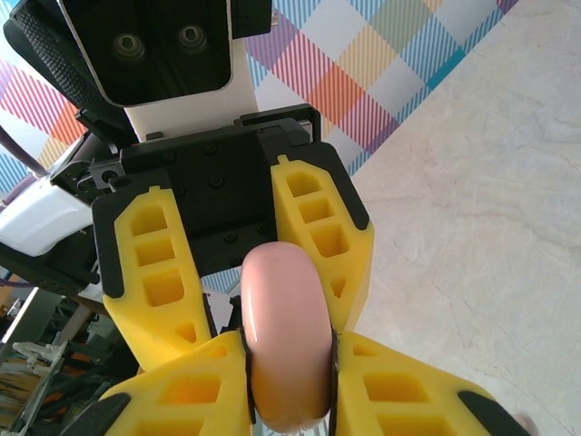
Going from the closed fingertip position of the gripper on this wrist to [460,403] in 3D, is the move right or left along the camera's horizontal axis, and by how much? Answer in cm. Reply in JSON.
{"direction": "right", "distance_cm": 2.7}

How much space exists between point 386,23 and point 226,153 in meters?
0.64

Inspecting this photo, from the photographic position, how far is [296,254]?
0.09 m

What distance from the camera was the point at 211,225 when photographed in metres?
0.15

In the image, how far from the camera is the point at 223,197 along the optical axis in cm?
14.8

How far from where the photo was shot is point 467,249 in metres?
0.44

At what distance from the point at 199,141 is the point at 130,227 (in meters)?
0.04

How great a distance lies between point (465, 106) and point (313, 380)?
606mm

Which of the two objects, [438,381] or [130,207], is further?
[130,207]

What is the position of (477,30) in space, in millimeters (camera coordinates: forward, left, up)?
(671, -363, 359)

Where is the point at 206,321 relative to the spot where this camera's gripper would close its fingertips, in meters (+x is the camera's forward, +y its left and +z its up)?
(0.002, 0.023, 0.008)

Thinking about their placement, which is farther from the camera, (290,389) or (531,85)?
(531,85)

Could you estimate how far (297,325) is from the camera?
7.7 centimetres

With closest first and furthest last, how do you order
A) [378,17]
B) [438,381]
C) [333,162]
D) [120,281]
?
[438,381] → [120,281] → [333,162] → [378,17]

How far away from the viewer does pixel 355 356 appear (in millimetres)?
75

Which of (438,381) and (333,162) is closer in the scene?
(438,381)

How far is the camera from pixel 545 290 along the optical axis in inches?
13.72

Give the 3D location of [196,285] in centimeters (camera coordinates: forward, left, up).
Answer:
(10.0, 2.5, -1.9)

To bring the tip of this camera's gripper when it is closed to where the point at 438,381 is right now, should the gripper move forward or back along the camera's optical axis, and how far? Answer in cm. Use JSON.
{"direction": "back", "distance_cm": 2.8}

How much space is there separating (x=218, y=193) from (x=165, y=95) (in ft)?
0.14

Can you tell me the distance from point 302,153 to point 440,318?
1.218ft

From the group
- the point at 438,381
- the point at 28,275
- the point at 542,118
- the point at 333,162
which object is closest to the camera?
the point at 438,381

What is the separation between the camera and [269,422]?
0.08 m

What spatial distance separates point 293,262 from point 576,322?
0.36 meters

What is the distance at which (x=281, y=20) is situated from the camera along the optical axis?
0.62 m

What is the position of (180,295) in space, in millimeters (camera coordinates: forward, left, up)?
(102, 31, -22)

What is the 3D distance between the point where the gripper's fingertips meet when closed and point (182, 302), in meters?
0.03
